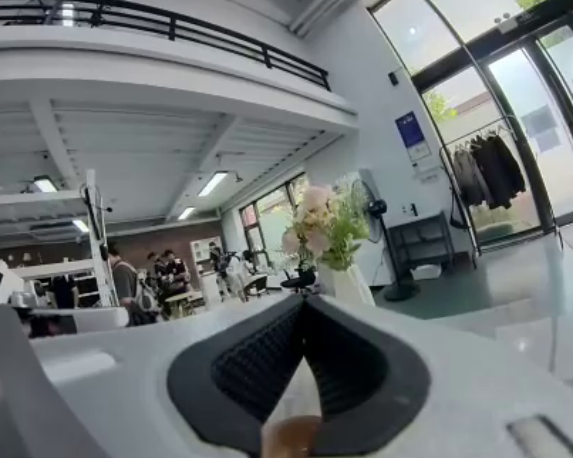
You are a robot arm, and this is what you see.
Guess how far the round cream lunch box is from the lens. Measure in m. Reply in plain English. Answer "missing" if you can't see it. missing
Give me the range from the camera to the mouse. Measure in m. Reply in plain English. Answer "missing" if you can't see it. missing
